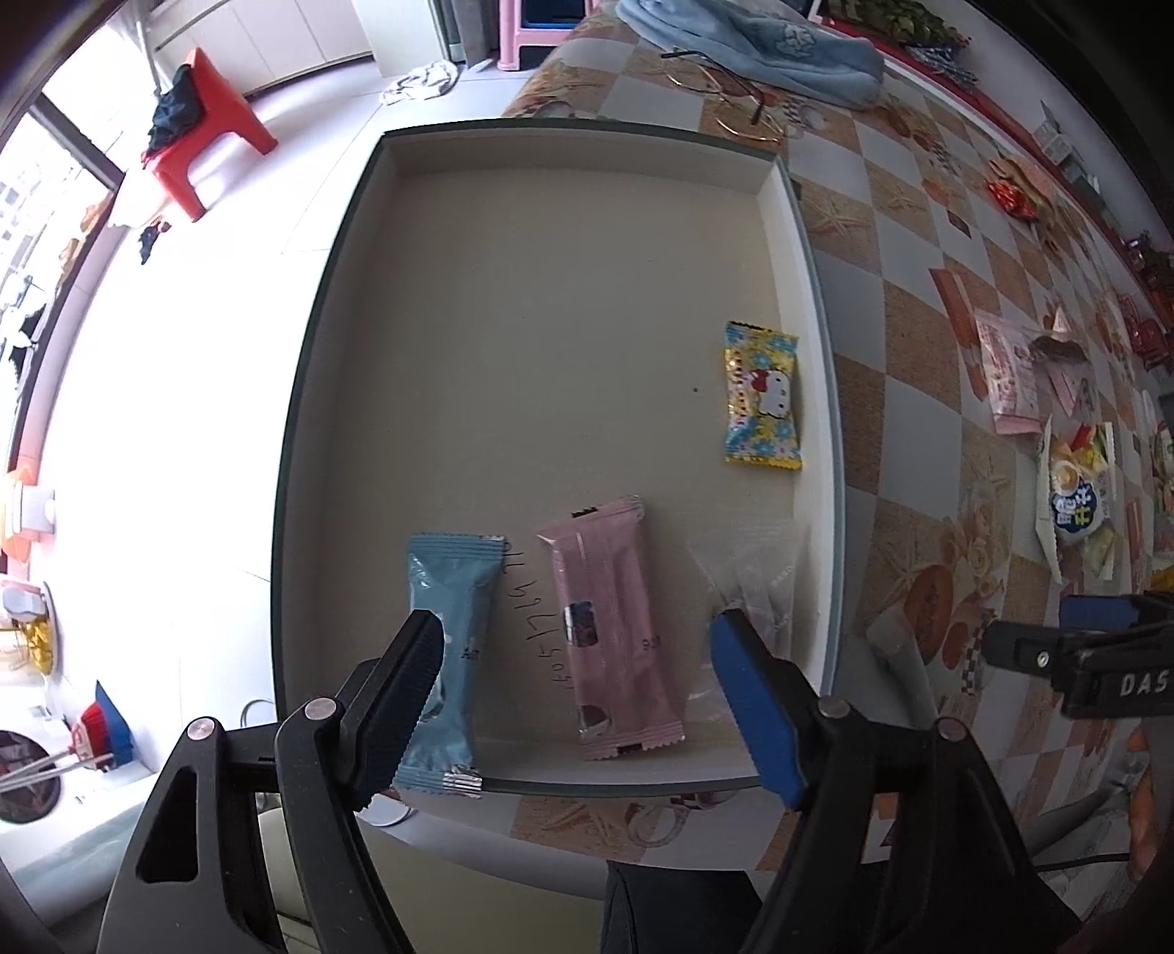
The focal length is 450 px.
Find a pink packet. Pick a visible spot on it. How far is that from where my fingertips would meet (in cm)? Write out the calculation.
Where the fingertips would meet: at (579, 617), depth: about 13.1 cm
Pink packet: at (608, 630), depth: about 15.0 cm
Ahead = object depth - fingertip depth = 15.0 - 13.1 = 1.9 cm
Right of the fingertips: about 1.0 cm
Down from the fingertips: about 1.0 cm
Distance = sqrt(ahead^2 + right^2 + down^2) = sqrt(1.9^2 + 1.0^2 + 1.0^2) = 2.4 cm
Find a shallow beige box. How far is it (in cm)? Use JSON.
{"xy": [330, 366], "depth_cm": 15.8}
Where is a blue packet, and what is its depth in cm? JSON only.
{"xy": [456, 587], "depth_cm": 14.9}
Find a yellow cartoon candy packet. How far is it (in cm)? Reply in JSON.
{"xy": [761, 396], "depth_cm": 16.6}
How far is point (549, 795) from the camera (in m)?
0.128
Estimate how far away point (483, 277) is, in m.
0.177
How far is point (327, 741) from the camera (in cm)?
6.3
